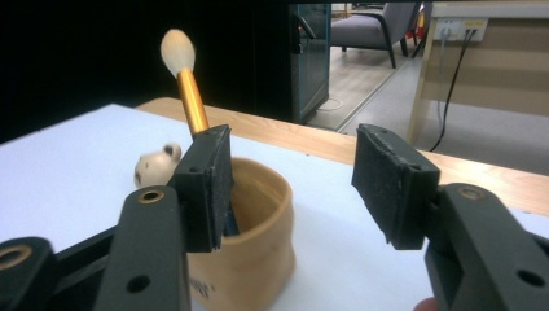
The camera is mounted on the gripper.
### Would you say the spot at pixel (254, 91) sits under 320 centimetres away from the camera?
yep

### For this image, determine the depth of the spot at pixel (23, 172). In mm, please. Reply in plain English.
Measured from the camera, the spot at pixel (23, 172) is 333 millimetres away.

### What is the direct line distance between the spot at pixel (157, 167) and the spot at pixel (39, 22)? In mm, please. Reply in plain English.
The distance separating the spot at pixel (157, 167) and the spot at pixel (39, 22) is roughly 774 millimetres.

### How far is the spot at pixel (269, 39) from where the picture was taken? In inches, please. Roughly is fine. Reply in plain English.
The distance from the camera to the spot at pixel (269, 39) is 52 inches.

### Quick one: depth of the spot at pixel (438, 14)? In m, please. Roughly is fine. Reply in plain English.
From the viewpoint of this photo, the spot at pixel (438, 14) is 1.14 metres away.

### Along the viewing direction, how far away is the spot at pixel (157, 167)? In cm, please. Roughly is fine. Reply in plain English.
The spot at pixel (157, 167) has a depth from the camera of 14 centimetres.

